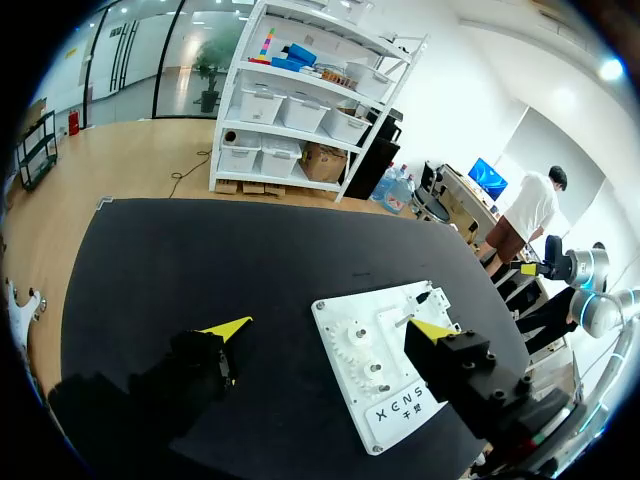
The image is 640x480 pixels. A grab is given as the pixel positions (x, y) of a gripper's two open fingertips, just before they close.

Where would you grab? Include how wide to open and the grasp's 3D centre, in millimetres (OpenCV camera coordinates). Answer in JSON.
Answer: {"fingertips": [[325, 354], [376, 336]], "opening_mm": 87, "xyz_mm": [32, 136, 260]}

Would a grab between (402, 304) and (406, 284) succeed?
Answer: No

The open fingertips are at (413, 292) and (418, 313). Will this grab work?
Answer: Yes

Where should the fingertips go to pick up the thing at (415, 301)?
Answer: [[413, 292], [419, 312]]

